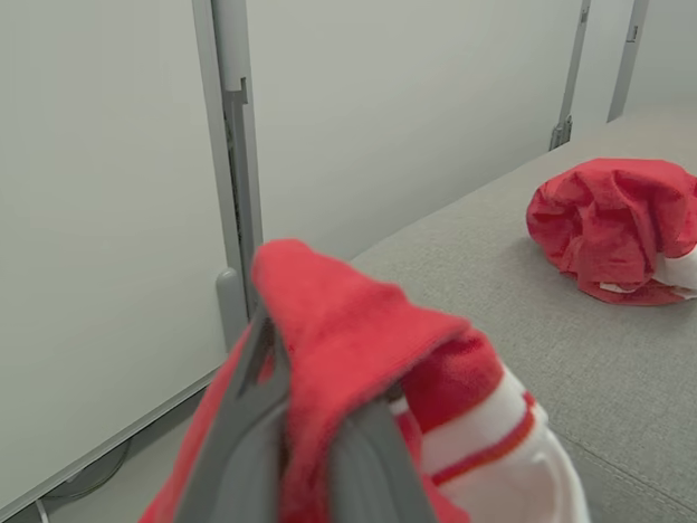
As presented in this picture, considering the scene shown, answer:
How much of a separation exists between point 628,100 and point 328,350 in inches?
58.69

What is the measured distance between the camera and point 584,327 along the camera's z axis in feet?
1.503

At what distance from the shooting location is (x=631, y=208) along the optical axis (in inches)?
16.90

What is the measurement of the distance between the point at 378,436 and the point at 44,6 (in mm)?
573

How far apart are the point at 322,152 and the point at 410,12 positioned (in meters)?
0.269

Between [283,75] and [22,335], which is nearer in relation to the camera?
[22,335]

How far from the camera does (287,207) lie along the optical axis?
2.745 feet

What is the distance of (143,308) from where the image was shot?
0.689 meters

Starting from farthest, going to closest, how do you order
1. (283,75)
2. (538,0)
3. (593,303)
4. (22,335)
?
1. (538,0)
2. (283,75)
3. (22,335)
4. (593,303)

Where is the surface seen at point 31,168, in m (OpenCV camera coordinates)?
(-0.318, -0.094, 0.527)

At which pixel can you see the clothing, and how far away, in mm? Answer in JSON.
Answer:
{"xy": [360, 334], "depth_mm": 84}

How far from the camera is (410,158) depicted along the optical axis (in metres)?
1.031

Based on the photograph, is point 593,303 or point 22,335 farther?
point 22,335

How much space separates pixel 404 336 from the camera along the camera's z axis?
0.085 metres

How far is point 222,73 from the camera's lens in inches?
26.74

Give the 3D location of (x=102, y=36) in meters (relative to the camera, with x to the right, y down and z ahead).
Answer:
(-0.251, -0.230, 0.541)

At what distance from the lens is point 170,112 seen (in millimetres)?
628

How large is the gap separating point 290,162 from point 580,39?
3.132 feet
